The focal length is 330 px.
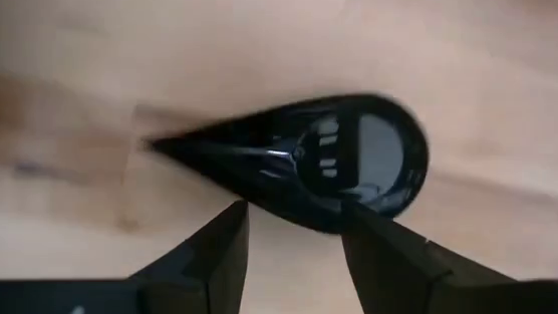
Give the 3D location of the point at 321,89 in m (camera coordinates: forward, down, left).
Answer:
(0.115, -0.024, -0.015)

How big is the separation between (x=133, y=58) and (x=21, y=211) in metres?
0.065

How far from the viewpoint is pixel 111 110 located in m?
0.103

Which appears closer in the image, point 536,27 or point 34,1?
point 34,1

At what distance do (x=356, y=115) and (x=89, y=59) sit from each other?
8.8 cm

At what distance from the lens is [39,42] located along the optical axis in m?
0.095

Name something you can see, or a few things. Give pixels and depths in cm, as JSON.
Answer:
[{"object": "teardrop plate", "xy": [314, 163], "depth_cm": 11.4}]

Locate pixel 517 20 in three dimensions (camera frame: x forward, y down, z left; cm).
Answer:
(12.2, -5.0, -8.8)

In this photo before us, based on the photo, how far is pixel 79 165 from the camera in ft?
0.346

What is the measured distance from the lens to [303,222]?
4.71 inches

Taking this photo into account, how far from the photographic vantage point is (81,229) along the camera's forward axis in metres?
0.111

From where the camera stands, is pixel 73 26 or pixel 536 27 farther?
pixel 536 27

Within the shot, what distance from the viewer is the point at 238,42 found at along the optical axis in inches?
4.16

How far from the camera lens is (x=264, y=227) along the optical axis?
12.4cm

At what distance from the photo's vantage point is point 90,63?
0.324 feet

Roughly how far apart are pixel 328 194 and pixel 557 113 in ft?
0.338

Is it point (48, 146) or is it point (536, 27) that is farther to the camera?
point (536, 27)

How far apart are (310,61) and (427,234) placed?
0.088 meters
